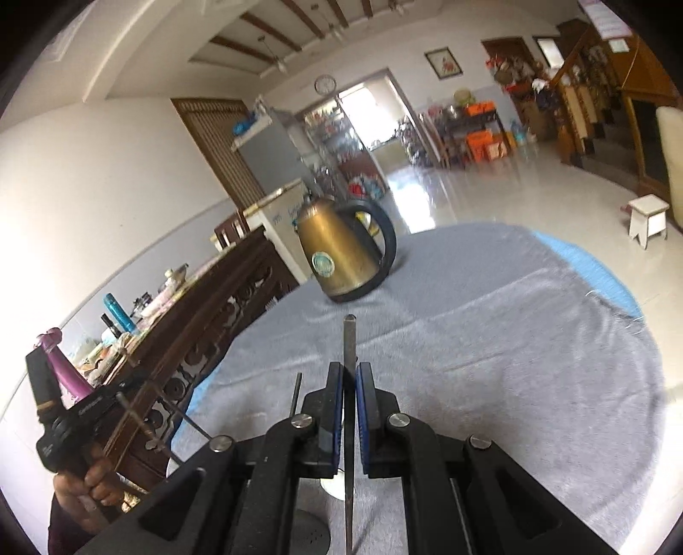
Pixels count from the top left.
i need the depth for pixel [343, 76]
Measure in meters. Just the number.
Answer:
3.16
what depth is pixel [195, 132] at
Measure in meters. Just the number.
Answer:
2.00
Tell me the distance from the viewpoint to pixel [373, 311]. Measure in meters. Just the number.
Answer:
0.48
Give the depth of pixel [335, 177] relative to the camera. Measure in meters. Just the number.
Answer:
3.44
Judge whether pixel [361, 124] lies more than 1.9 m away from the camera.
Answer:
Yes.
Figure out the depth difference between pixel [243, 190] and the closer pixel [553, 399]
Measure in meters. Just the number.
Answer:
2.34
